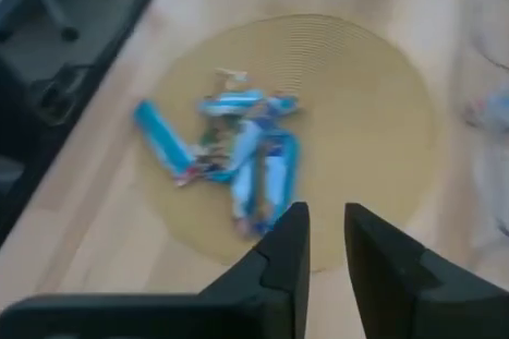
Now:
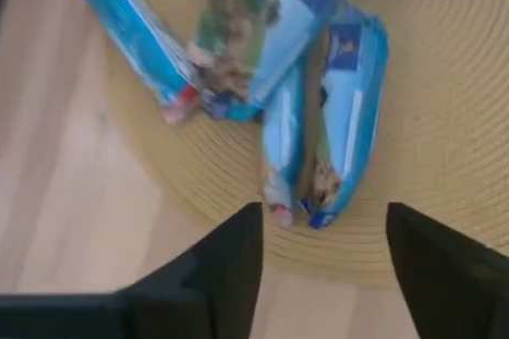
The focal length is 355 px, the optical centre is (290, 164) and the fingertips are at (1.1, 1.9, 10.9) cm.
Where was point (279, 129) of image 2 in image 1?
[242, 184]
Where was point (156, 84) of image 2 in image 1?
[172, 166]
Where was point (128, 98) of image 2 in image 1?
[152, 175]
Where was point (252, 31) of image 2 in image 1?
[230, 137]
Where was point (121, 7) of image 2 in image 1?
[158, 126]
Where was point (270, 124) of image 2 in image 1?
[238, 182]
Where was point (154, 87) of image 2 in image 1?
[170, 168]
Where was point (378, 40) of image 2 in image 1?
[294, 143]
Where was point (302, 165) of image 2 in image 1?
[254, 203]
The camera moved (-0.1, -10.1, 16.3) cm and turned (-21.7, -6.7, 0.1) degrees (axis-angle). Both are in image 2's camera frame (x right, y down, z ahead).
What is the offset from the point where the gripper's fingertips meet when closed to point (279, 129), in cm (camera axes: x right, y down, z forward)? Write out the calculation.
Same point in image 1: (242, 184)
Lens distortion: small
Corrected for the turn = (242, 184) rotated by (21.7, 6.7, -0.1) degrees = (283, 46)
Parallax in y = 46 - 129 = -83 px
Pixels from centre = 46 - 164 = -118 px
Depth = (focal length · move down - pixels from centre · move ahead) / parallax = (355 · (-10.1) - (-118) · 16.3) / (-83) = (-3585.5 - (-1923.4)) / (-83) = -1662.1 / (-83) = 20.0 cm
Right of the camera = (x - centre x) · depth / focal length = (279 - 290) · 20.0 / 355 = -0.6 cm
Down from the camera = (y - centre y) · depth / focal length = (129 - 164) · 20.0 / 355 = -2.0 cm
From the fingertips = (right, down, depth) - fingertips = (-0.6, -2.0, 20.0) - (1.1, 1.9, 10.9) = (-1.7, -3.9, 9.1) cm
Between the fingers? no
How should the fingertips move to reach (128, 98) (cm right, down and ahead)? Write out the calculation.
Same point in image 1: (152, 175)
Lens distortion: small
Corrected for the turn = (152, 175) rotated by (21.7, 6.7, -0.1) degrees = (191, 38)
Parallax in x = 191 - 128 = 63 px
Pixels from centre = 191 - 290 = -99 px
Depth = (focal length · move right - pixels from centre · move ahead) / parallax = (355 · (-0.1) - (-99) · 16.3) / 63 = (-35.5 - (-1613.7)) / 63 = 1578.2 / 63 = 25.1 cm
Right of the camera ≈ -11.6 cm
Down from the camera ≈ -4.7 cm
From the fingertips = (right, down, depth) - fingertips = (-11.6, -4.7, 25.1) - (1.1, 1.9, 10.9) = (-12.7, -6.6, 14.2) cm
Between the fingers? no
